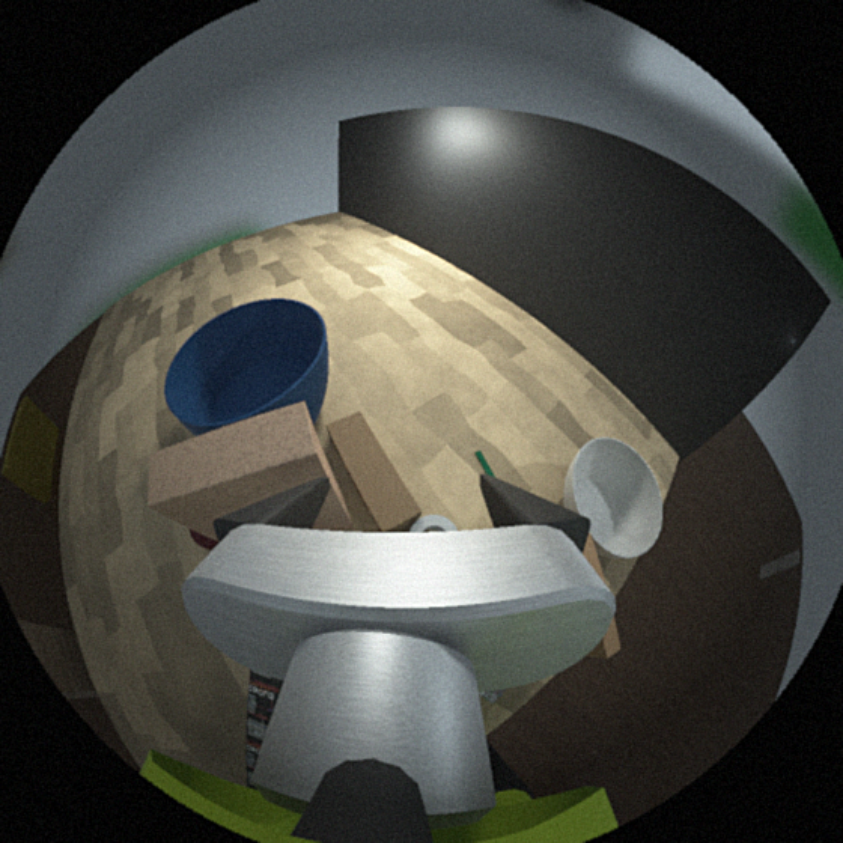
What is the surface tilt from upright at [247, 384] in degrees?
90 deg.
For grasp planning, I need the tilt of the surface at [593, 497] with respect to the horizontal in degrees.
0 deg.
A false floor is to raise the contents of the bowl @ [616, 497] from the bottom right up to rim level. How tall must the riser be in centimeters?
6.6 cm.
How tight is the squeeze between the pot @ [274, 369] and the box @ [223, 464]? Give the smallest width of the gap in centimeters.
6.6 cm.
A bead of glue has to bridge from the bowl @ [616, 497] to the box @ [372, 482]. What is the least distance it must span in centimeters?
17.4 cm.
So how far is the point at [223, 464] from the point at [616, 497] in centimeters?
48.2 cm.
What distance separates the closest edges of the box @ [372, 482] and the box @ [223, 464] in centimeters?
1.9 cm.
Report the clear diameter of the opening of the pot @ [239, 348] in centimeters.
23.0 cm.
